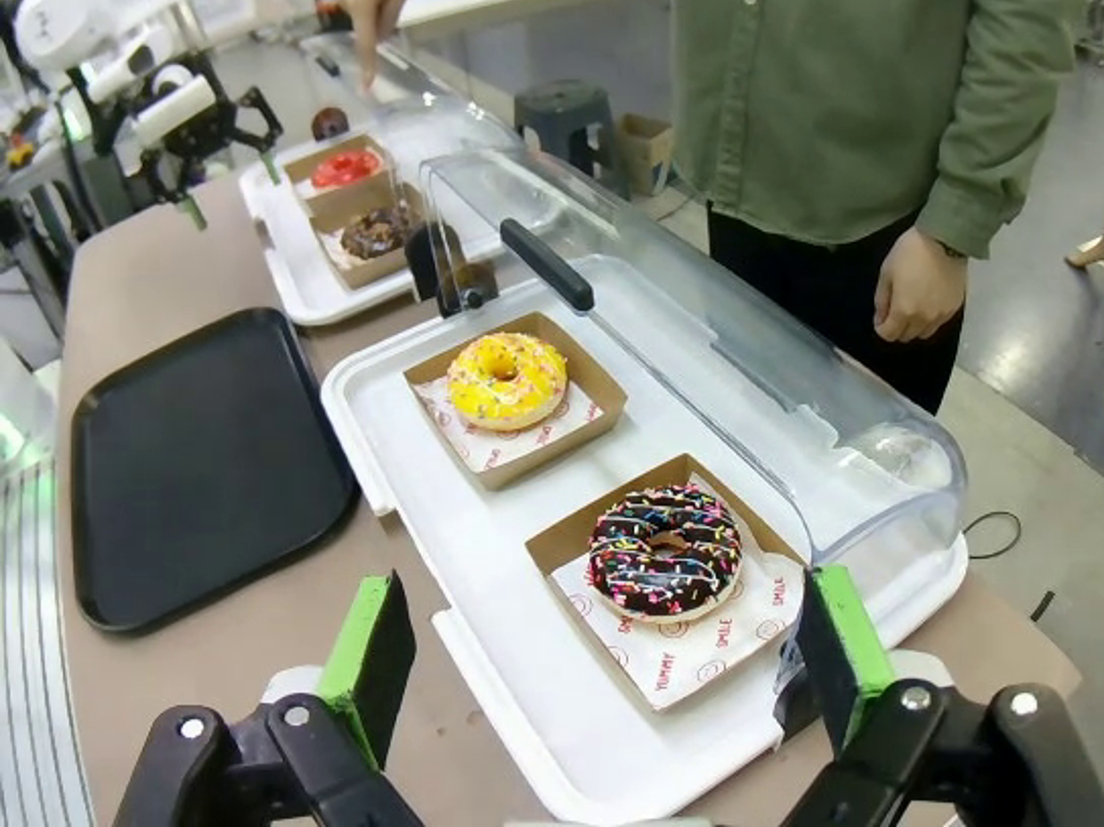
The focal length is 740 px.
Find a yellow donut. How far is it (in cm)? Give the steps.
Pixel: (509, 380)
Edge pixels: (448, 382), (566, 382)
Span in pixels = 566 - 448 = 118 px
Actual span ≈ 9.2 cm
Depth = focal length × actual span / span in pixels = 740 × 9.2 / 118 = 57.7 cm
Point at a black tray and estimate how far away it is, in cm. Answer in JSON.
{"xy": [210, 466], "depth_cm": 54.8}
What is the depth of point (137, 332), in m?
0.704
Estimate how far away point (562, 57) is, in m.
3.451
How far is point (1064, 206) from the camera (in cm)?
230.3
